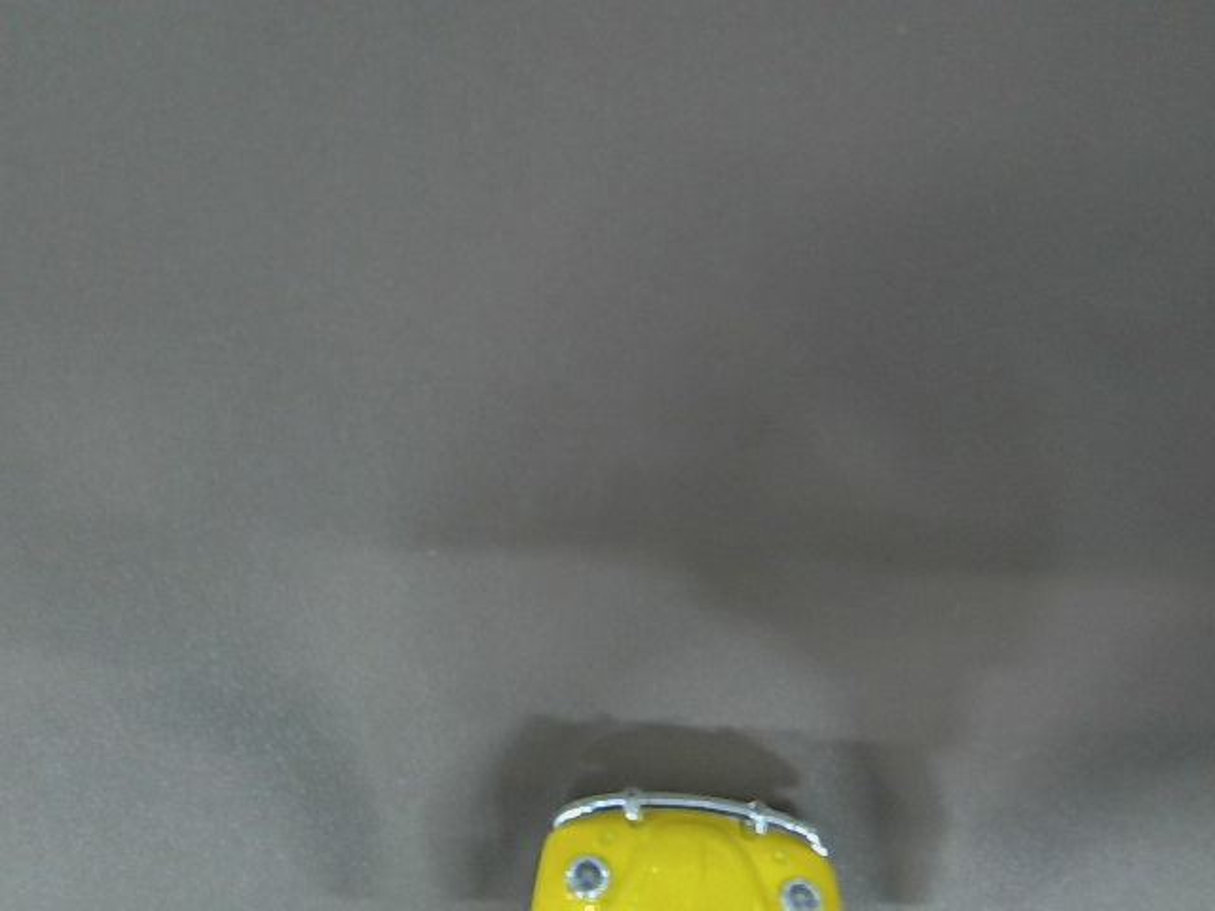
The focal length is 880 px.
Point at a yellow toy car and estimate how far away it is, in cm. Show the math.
Position in the image: (631, 849)
Opposite edges: (543, 851), (826, 851)
Apparent size = 826 - 543 = 283 px
Physical size ~ 4.4 cm
Depth = focal length * physical size / apparent size = 880 * 4.4 / 283 = 13.7 cm
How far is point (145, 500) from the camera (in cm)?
13.5
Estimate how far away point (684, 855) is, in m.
0.132
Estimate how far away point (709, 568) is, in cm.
13.8
